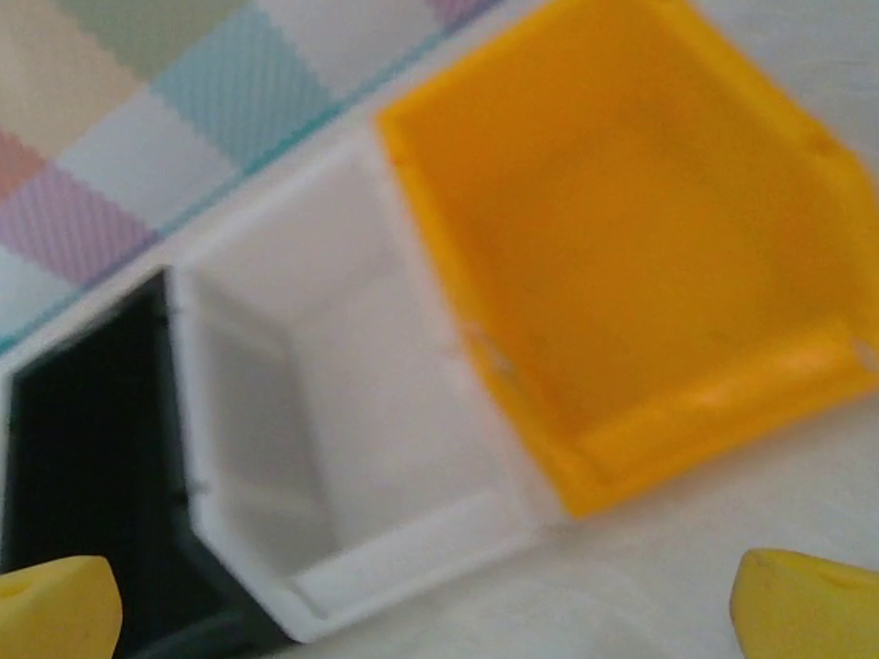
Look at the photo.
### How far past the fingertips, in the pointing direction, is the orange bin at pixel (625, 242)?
It's 8.0 inches.

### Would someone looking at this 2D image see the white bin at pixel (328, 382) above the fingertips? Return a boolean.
True.

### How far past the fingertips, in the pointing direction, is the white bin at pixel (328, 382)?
It's 8.7 inches.

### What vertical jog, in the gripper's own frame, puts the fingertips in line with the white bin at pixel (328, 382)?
The up/down move of the end effector in its own frame that lines it up with the white bin at pixel (328, 382) is 3.4 inches down.

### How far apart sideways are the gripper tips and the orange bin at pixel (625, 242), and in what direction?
3.7 inches right to line up with the orange bin at pixel (625, 242).

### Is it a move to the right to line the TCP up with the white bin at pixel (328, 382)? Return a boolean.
false

